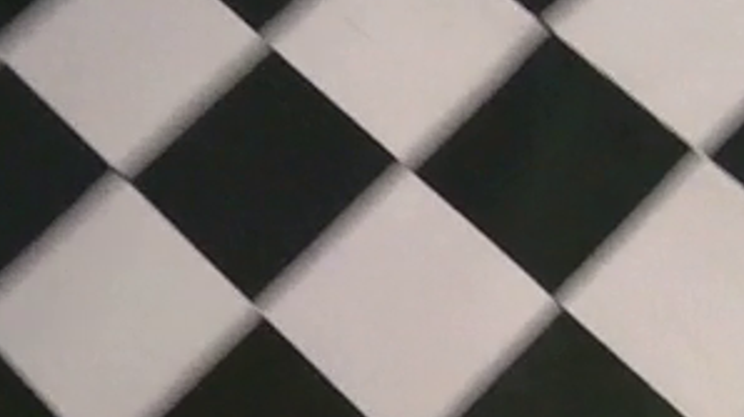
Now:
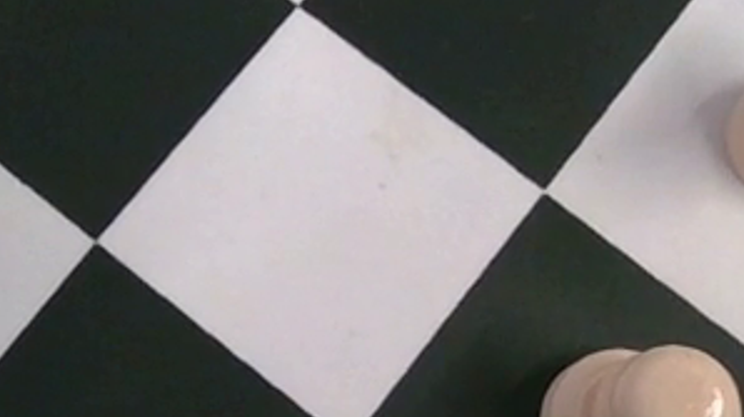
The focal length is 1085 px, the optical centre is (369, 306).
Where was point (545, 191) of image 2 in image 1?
out of view
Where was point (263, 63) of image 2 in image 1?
out of view
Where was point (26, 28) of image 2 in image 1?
out of view
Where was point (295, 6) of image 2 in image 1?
out of view
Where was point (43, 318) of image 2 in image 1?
out of view
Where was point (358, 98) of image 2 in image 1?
out of view
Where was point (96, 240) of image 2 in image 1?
out of view
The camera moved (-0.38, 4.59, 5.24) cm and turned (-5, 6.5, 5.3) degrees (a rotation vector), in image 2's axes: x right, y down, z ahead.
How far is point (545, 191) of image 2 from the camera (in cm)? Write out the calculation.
In image 1: out of view, so can't triangulate
Depth ≈ 12.7 cm
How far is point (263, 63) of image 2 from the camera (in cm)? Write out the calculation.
In image 1: out of view, so can't triangulate
Depth ≈ 12.9 cm
